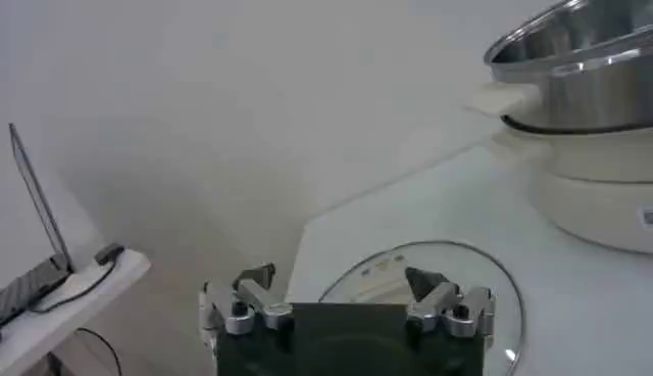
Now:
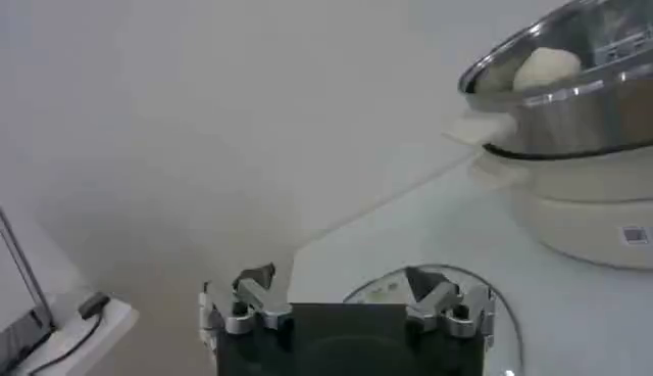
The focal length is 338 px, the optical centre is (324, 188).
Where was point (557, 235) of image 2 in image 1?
[572, 216]
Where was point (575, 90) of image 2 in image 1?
[609, 59]
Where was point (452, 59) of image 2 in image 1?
[480, 35]
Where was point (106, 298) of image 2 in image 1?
[121, 248]
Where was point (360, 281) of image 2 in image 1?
[370, 251]
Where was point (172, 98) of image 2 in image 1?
[193, 59]
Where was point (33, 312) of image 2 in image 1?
[52, 259]
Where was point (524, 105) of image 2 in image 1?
[552, 75]
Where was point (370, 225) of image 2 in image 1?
[381, 200]
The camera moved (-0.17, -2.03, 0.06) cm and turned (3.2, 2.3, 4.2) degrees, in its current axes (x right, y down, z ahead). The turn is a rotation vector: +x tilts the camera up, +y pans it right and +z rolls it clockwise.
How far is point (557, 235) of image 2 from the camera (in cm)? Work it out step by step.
Same point in image 1: (572, 216)
Lens distortion: small
Corrected for the turn = (572, 216) rotated by (-3.2, -2.3, -4.2) degrees = (555, 217)
Parallax in y = 217 - 235 = -18 px
Pixels from centre = 217 - 188 = 29 px
Depth = (focal length * move down - pixels from centre * move ahead) / parallax = (338 * (-2.03) - 29 * 0.06) / (-18) = (-686.14 - 1.74) / (-18) = -687.88 / (-18) = 38.2 cm
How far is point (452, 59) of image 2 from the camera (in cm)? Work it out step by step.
Same point in image 1: (480, 35)
Lens distortion: small
Corrected for the turn = (480, 35) rotated by (-3.2, -2.3, -4.2) degrees = (450, 50)
Parallax in y = 50 - 59 = -9 px, too small to triangulate
Depth by eye ≈ 64.6 cm
